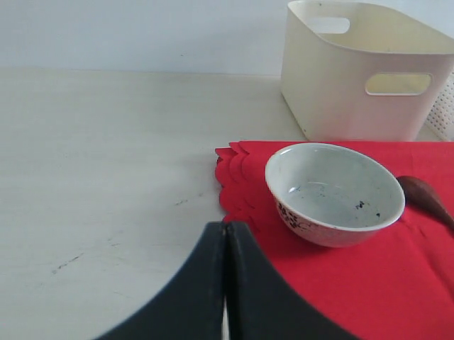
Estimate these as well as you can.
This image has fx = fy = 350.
The side of the gripper that the bowl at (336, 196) is on is the right.
Measured from the fingertips, the dark spoon is 31.0 cm away.
